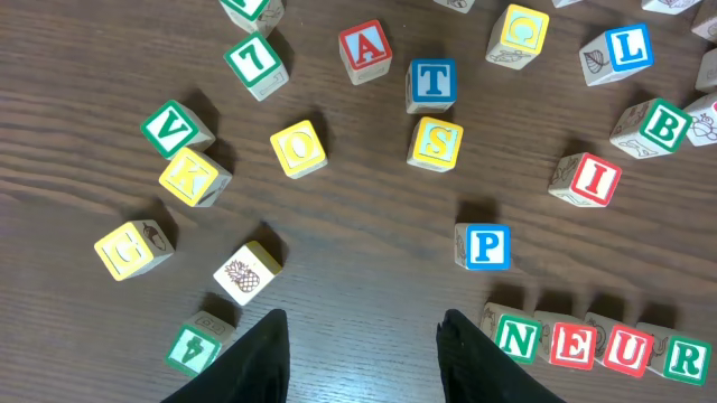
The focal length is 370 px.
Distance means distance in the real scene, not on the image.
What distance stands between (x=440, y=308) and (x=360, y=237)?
0.081 meters

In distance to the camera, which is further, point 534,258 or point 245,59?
point 534,258

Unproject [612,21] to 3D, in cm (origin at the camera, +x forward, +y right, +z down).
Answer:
(28.2, 19.7, -14.1)

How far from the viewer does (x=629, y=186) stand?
0.281 meters

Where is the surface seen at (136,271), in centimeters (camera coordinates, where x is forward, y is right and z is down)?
(24.3, -15.1, 4.7)

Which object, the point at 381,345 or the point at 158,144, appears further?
the point at 381,345

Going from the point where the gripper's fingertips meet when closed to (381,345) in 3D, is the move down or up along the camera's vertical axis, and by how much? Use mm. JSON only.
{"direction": "down", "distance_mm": 74}

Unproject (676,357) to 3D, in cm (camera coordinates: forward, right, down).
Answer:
(24.9, 21.8, 10.8)

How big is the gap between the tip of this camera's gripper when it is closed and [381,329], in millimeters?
190

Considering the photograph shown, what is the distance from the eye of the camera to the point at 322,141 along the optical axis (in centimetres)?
27.5

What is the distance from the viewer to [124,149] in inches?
10.67

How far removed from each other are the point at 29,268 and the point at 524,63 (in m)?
0.397

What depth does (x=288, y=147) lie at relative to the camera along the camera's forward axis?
0.801 feet

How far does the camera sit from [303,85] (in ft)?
0.903

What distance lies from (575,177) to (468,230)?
3.26 inches

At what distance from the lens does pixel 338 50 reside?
277 millimetres

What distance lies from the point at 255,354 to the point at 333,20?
26.7cm

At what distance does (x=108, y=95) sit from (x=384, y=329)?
0.273 m

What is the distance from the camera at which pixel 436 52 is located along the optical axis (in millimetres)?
278

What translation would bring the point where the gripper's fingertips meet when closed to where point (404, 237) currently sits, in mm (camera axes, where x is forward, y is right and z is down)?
(180, 34, -7)

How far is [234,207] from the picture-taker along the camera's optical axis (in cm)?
27.2

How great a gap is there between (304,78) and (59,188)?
0.200 metres

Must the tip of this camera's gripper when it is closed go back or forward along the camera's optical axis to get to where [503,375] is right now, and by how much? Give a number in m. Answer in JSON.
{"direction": "back", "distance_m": 0.033}

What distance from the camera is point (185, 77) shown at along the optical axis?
0.896 feet

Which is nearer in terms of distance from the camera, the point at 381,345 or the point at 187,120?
the point at 187,120
